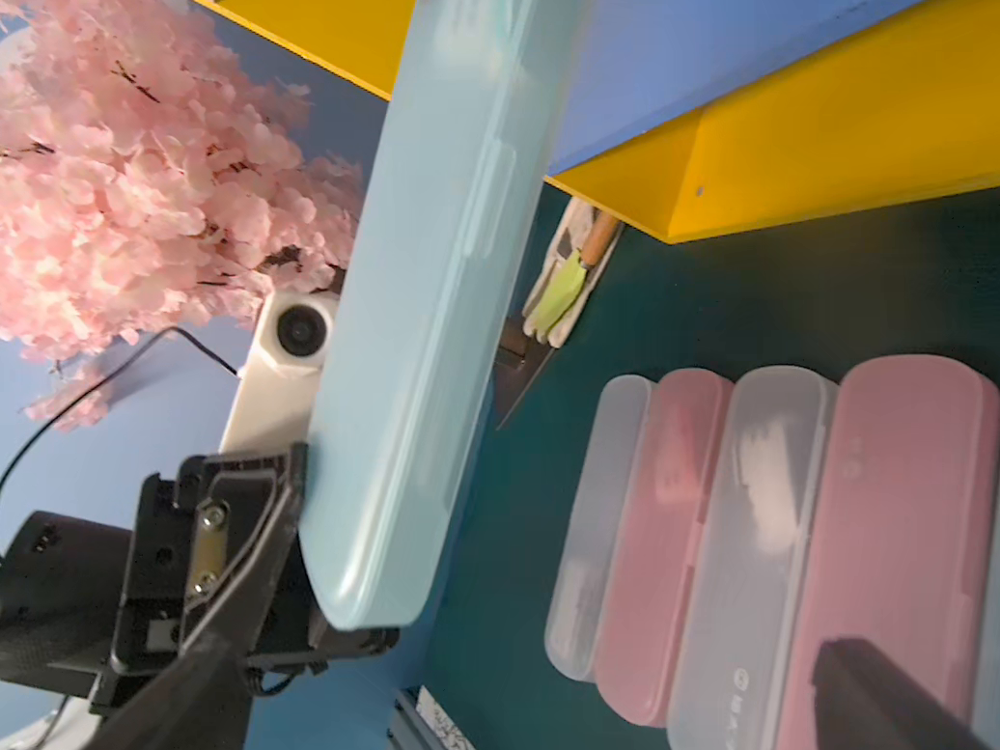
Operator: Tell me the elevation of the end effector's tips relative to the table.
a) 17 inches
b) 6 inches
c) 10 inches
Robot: c) 10 inches
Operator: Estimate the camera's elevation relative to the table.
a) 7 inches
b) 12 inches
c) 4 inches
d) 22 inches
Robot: b) 12 inches
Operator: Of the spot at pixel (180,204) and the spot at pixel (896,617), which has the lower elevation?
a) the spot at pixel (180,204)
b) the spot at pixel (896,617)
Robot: b) the spot at pixel (896,617)
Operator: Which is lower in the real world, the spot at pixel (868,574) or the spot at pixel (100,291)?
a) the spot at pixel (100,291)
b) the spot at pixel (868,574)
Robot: b) the spot at pixel (868,574)
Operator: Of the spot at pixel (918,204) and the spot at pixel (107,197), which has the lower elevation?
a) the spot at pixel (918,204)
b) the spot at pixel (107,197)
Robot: a) the spot at pixel (918,204)
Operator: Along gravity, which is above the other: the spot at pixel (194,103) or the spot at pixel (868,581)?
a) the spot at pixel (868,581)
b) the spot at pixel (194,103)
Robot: b) the spot at pixel (194,103)
